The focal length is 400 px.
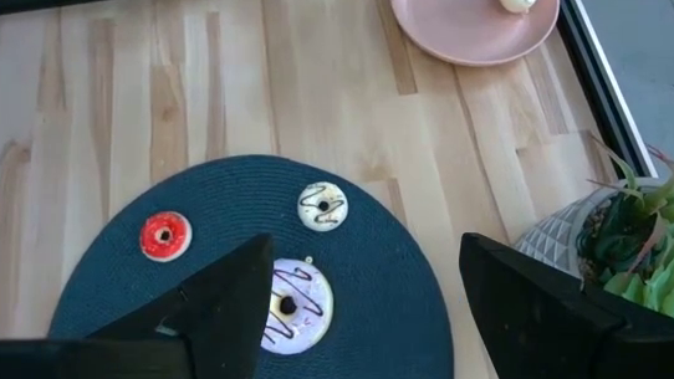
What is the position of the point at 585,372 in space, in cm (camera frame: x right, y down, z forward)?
(3.9, 2.8, 6.3)

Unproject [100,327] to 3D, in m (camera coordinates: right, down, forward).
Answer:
(-0.225, 0.131, 0.381)

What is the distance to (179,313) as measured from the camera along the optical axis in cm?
6.4

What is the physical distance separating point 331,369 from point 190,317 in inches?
13.28

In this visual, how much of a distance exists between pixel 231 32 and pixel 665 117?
1.540 metres

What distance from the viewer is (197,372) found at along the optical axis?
0.060 meters

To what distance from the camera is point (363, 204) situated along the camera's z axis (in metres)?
0.412

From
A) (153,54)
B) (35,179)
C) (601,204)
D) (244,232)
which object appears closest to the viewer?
(601,204)

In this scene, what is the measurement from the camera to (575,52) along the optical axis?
1.519 feet

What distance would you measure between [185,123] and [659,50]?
5.704 ft

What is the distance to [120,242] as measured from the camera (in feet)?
1.332

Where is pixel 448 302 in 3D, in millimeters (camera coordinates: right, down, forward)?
(106, 108, 386)

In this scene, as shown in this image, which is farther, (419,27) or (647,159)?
(419,27)

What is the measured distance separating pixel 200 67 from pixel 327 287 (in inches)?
11.74

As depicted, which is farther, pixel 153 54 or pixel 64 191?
pixel 153 54

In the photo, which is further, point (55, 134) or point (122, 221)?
point (55, 134)

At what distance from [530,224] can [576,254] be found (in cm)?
14.1

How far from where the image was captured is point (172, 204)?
0.417 m

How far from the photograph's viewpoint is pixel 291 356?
372mm

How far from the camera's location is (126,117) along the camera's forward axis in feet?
1.502

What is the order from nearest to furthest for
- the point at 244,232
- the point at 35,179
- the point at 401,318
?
the point at 401,318, the point at 244,232, the point at 35,179

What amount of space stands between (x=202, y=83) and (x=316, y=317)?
29.6 centimetres

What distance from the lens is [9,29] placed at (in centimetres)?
50.1
